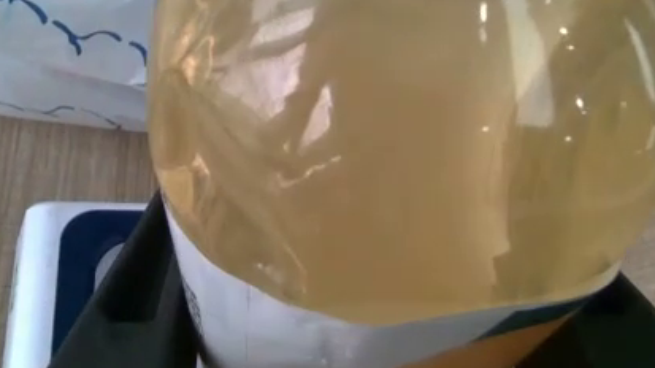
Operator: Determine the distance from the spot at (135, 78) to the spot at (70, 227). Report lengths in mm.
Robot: 63 millimetres.
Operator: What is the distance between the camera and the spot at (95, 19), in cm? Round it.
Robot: 17 centimetres.
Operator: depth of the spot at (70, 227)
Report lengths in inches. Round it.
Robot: 7 inches.
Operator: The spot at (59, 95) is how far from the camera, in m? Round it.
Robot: 0.21 metres.
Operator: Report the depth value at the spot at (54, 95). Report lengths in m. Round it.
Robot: 0.21 metres.
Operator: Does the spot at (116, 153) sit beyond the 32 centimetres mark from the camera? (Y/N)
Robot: N.
